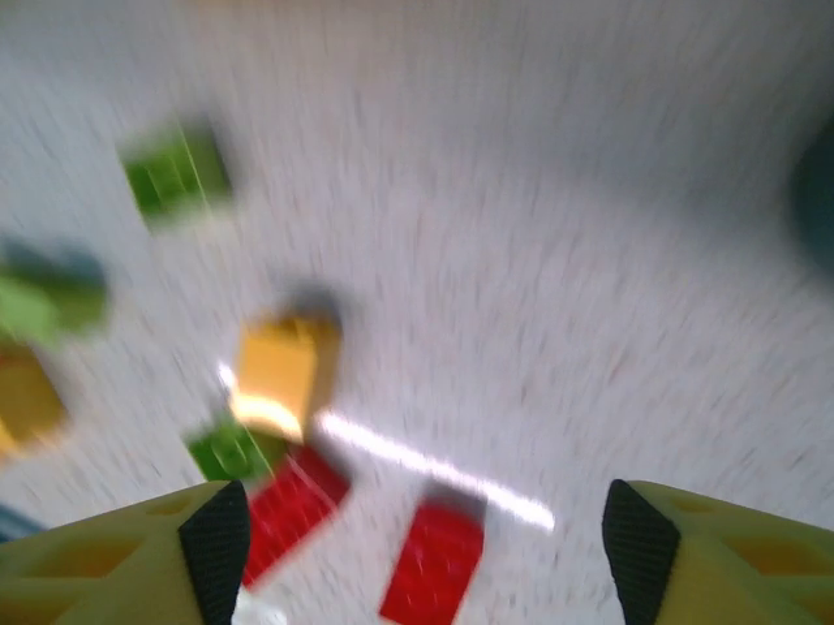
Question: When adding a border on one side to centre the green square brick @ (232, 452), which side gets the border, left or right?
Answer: left

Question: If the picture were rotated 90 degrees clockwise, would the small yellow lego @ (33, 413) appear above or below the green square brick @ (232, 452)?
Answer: above

